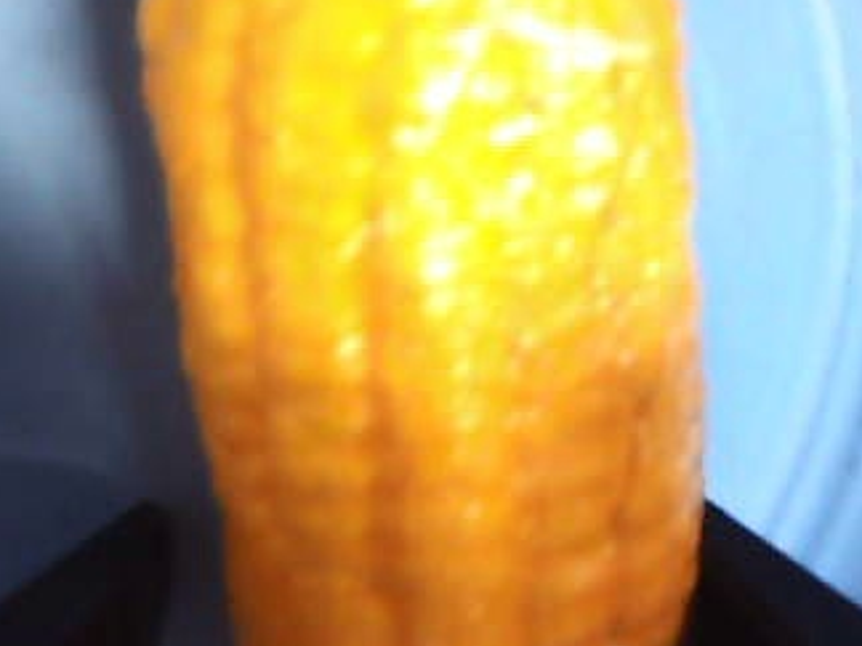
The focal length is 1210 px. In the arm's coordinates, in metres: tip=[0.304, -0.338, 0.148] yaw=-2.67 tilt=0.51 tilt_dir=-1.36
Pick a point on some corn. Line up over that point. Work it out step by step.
Corn: at (432, 320)
Going straight down, the gripper lands at: (434, 533)
Offset right in the picture ≈ -0.006 m
Offset up in the picture ≈ 0.019 m
Picture right, in the arm's axes = (cos(yaw), sin(yaw)) = (cos(-2.67), sin(-2.67)) = (-0.891, -0.454)
Picture up, in the arm's axes = (-sin(yaw), cos(yaw)) = (0.454, -0.891)
Move = offset right * picture right + offset up * picture up = -0.006 * (-0.891, -0.454) + 0.019 * (0.454, -0.891) = (0.014, -0.014) m
Target = tip + move = (0.304, -0.338) + (0.014, -0.014) = (0.318, -0.352) m
Length of the move = sqrt(0.014^2 + (-0.014)^2) = 0.01980 m
Lined up before moving (within 0.02 m)? 0.01980 < 0.02, so yes
